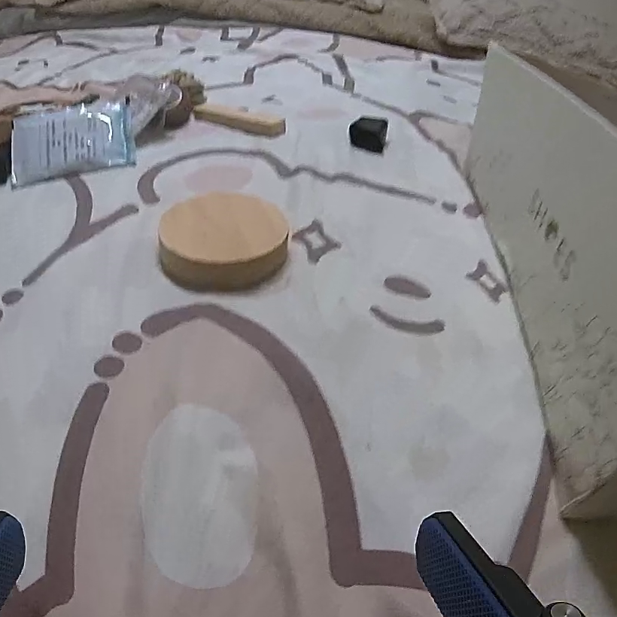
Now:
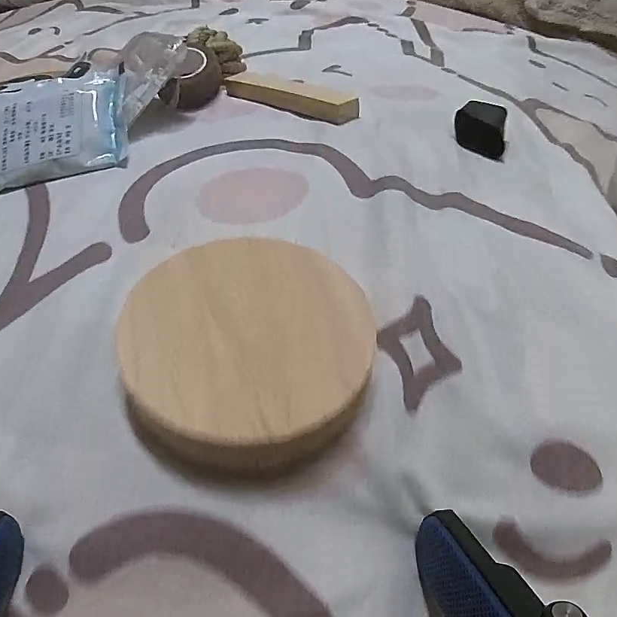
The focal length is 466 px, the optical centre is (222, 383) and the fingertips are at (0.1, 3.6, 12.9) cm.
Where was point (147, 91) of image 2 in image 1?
[146, 116]
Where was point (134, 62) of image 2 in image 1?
[132, 96]
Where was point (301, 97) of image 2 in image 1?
[246, 120]
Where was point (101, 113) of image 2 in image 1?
[115, 131]
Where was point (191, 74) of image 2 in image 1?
[172, 106]
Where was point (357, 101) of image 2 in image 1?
[284, 122]
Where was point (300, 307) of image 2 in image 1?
[250, 219]
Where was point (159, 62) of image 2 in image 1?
[153, 97]
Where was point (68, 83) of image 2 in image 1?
[88, 108]
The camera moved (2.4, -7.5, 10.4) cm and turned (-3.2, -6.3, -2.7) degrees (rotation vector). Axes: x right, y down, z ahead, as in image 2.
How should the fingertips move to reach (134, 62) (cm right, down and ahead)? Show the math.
Same point in image 1: (132, 96)
Lens distortion: noticeable, but triangulation still works here
Corrected for the turn = (132, 96) rotated by (3.2, 6.3, 2.7) degrees = (196, 60)
Shift in x = 196 - 134 = 62 px
Pixels from centre = 196 - 222 = -26 px
Depth = (focal length * move right - pixels from centre * move ahead) / shift = (466 * 2.4 - (-26) * 10.4) / 62 = (1118.4 - (-270.4)) / 62 = 1388.8 / 62 = 22.4 cm
Right of the camera ≈ -5.2 cm
Down from the camera ≈ -19.0 cm
Offset = (right, down, depth) - fingertips = (-5.2, -19.0, 22.4) - (0.1, 3.6, 12.9) = (-5.3, -22.6, 9.5) cm
Would the fingertips close on that exact spot? no
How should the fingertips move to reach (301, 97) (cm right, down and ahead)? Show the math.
Same point in image 1: (246, 120)
Lens distortion: too large to triangulate
Depth by eye ≈ 21.3 cm
Right of the camera ≈ 4.2 cm
Down from the camera ≈ -15.3 cm
Offset = (right, down, depth) - fingertips = (4.2, -15.3, 21.3) - (0.1, 3.6, 12.9) = (4.1, -18.9, 8.4) cm
Would the fingertips close on that exact spot? no
